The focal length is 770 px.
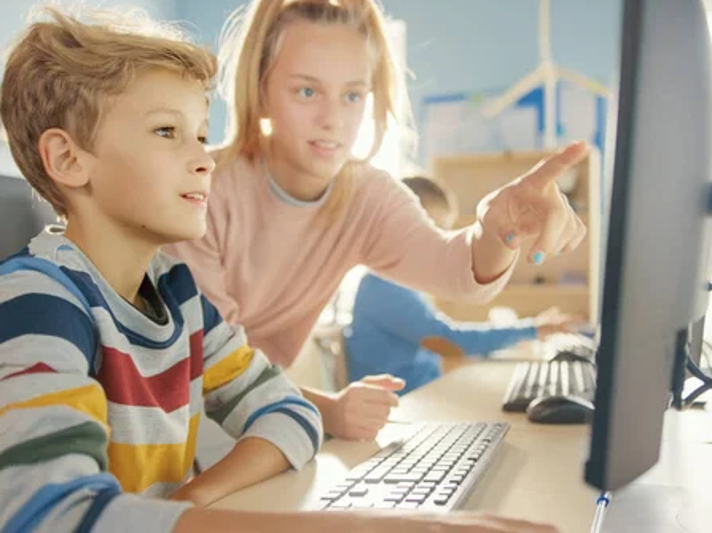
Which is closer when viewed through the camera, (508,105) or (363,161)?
(363,161)

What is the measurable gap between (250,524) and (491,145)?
156 inches

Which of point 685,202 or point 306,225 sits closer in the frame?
point 685,202

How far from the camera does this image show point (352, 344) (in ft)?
8.06

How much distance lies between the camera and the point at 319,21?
1118 millimetres

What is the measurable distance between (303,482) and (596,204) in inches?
125

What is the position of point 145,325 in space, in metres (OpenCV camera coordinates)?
(-0.20, 0.06, 0.73)

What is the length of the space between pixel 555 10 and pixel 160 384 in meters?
3.99

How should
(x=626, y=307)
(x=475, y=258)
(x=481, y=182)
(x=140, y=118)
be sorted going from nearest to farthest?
1. (x=626, y=307)
2. (x=140, y=118)
3. (x=475, y=258)
4. (x=481, y=182)

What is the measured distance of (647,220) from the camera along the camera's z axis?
0.39 metres

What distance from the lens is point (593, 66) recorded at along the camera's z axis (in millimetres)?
4121

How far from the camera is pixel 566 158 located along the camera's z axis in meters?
0.65

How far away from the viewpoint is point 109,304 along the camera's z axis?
2.27 feet

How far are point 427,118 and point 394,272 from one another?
10.9 ft

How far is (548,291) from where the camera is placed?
3.78 metres

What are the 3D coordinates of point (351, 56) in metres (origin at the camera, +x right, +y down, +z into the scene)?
(-0.01, -0.30, 1.10)

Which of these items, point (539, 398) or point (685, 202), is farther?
point (539, 398)

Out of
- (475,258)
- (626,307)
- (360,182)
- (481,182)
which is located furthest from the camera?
(481,182)

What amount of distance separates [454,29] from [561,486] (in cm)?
405

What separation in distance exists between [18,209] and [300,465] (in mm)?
715

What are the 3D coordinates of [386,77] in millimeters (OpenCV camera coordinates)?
(49, -306, 1246)

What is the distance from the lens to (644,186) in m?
0.38

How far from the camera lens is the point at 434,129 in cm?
442
